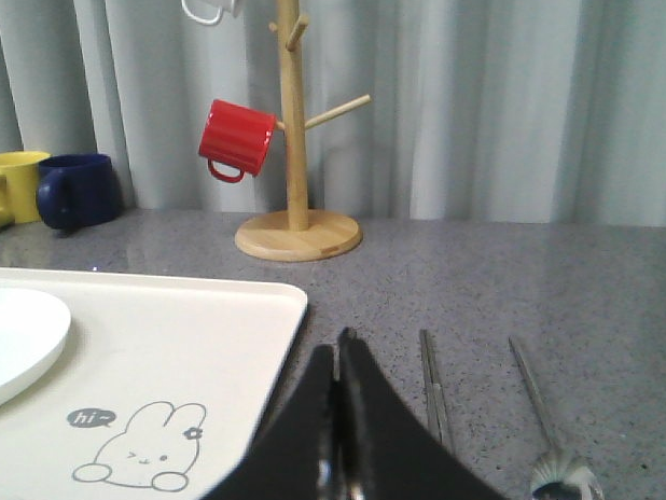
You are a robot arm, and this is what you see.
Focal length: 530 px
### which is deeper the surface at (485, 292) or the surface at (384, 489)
The surface at (485, 292).

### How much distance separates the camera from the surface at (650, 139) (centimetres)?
62.1 cm.

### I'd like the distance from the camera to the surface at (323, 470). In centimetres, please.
7.0 cm.

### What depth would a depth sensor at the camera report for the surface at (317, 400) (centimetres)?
8.8 cm.

